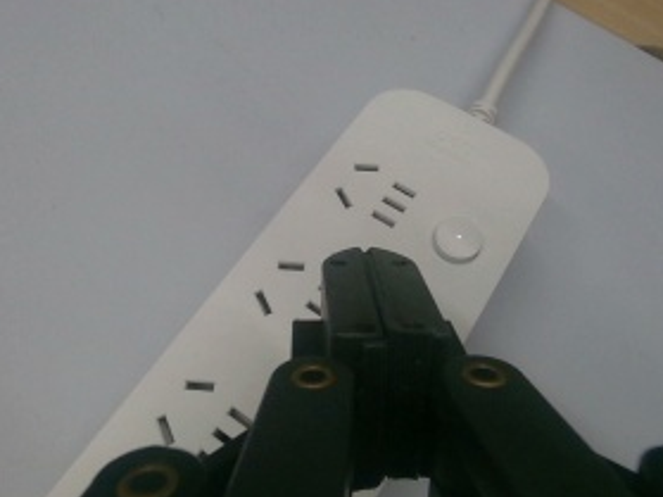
[request] Please estimate how far the power strip seen at (x=264, y=350) lies from the point at (x=464, y=303). Reply in plain English.
[reply] They're about 5.8 centimeters apart.
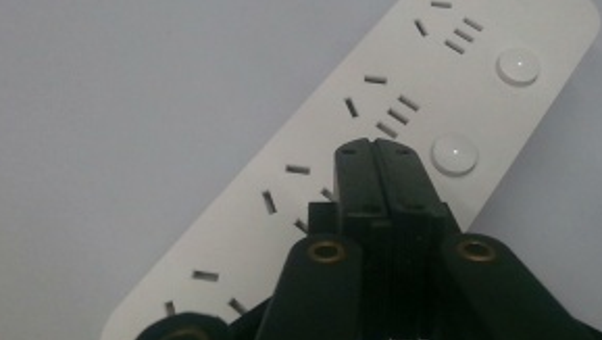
[request] Please estimate how far the switch button seen at (x=455, y=153) lies from the power strip seen at (x=319, y=188). Reply in plain English.
[reply] They're about 4.5 centimeters apart.
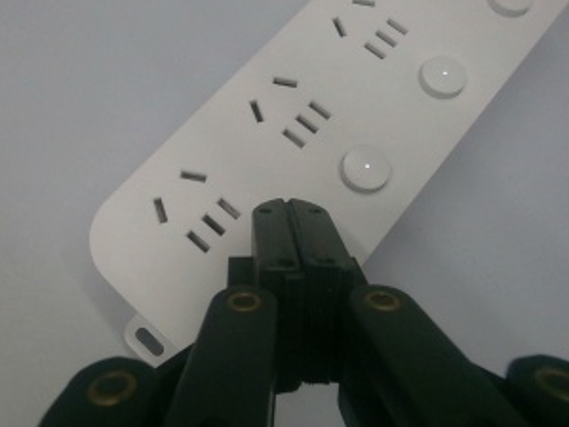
[request] Please estimate how far the power strip seen at (x=286, y=101) lies from the point at (x=206, y=204). Reply in plain English.
[reply] They're about 4.1 centimeters apart.
